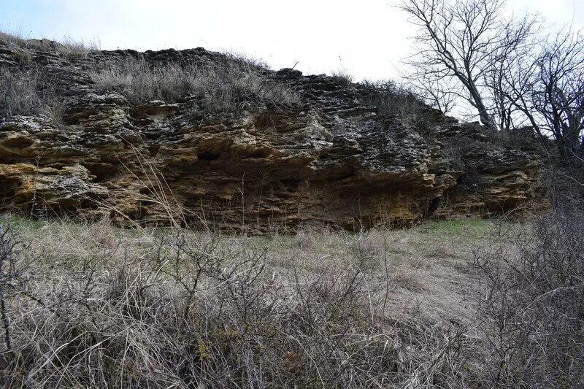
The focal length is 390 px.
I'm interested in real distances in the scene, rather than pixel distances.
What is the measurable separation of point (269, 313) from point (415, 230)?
560 cm

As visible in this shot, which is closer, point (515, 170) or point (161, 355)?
point (161, 355)

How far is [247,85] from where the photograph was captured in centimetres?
694

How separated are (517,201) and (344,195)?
14.8 ft

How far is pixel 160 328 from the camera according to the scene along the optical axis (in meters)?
2.23

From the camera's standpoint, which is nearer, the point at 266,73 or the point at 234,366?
the point at 234,366

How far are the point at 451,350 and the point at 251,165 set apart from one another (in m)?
4.58

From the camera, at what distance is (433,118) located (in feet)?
32.0

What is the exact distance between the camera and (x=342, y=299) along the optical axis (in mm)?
2598

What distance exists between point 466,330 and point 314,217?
4.46m

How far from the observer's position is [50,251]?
11.3 ft

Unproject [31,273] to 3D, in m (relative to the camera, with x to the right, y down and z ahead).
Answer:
(-1.73, 0.52, 2.57)

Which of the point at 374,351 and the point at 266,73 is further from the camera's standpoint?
the point at 266,73

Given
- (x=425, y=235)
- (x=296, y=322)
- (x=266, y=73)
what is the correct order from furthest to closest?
(x=266, y=73) > (x=425, y=235) > (x=296, y=322)

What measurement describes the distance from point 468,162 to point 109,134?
302 inches

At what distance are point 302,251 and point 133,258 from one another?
8.14 feet

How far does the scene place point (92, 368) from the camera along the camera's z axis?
6.57ft

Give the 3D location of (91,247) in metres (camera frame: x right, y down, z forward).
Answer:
(-1.98, 0.53, 3.83)

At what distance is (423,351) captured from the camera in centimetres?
241

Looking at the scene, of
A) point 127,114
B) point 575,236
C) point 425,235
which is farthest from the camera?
point 425,235

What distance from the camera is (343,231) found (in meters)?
5.93

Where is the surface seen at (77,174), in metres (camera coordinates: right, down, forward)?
(-2.92, -0.28, 5.27)

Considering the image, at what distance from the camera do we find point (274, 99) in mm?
6957
